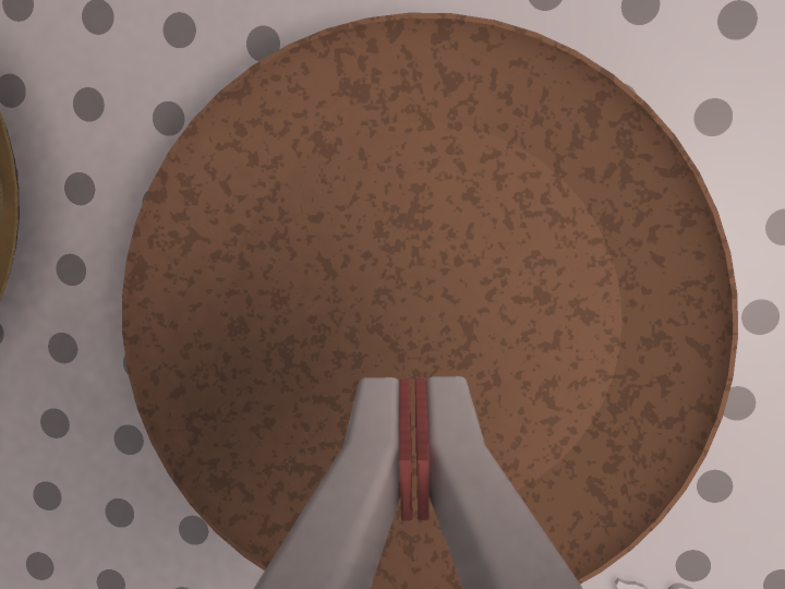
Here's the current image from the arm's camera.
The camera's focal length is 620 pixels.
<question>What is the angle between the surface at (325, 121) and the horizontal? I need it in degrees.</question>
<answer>29</answer>
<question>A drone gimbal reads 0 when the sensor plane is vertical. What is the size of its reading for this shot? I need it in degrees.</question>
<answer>80</answer>
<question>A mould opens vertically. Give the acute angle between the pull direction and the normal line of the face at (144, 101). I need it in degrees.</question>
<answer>0</answer>
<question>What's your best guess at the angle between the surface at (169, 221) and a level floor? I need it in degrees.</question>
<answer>39</answer>
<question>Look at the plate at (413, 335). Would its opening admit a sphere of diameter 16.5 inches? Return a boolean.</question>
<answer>false</answer>
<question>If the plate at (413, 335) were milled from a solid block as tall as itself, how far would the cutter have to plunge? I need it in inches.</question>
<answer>0.9</answer>
